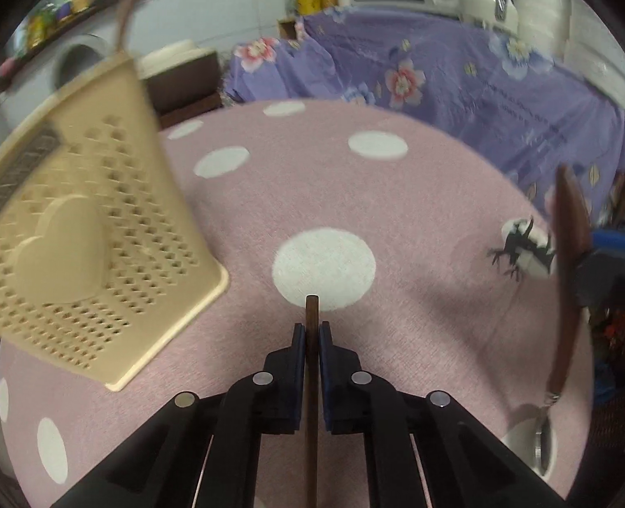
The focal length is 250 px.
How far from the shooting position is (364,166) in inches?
9.52

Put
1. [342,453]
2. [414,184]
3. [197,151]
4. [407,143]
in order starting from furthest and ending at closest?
[197,151]
[407,143]
[414,184]
[342,453]

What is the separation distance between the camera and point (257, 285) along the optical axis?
16.5 cm

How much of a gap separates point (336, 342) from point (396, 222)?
0.106 m

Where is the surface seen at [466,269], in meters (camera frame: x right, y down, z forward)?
(0.111, 0.010, 0.159)

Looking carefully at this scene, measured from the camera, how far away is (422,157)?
25.0 centimetres

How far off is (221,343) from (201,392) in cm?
3.4

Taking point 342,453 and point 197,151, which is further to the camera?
point 197,151

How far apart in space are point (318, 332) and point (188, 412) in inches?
2.76

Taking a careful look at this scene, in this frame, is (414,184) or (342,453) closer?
(342,453)

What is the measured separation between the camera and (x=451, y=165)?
0.240 metres

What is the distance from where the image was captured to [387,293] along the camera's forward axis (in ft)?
0.506

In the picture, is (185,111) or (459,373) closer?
(459,373)

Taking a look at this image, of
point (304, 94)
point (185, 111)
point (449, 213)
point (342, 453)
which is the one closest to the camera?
point (342, 453)

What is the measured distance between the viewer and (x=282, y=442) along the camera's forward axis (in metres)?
0.104

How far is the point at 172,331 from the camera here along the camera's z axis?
0.449ft

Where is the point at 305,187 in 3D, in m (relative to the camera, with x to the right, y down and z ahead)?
(-0.007, -0.061, 0.226)

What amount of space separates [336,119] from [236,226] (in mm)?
229

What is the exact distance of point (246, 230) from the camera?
197 millimetres

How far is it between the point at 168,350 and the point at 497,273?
9.45 inches

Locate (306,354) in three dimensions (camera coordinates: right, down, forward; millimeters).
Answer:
(-3, 47, 111)

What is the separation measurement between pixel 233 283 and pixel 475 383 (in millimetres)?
169

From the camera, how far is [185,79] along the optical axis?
1.448 ft
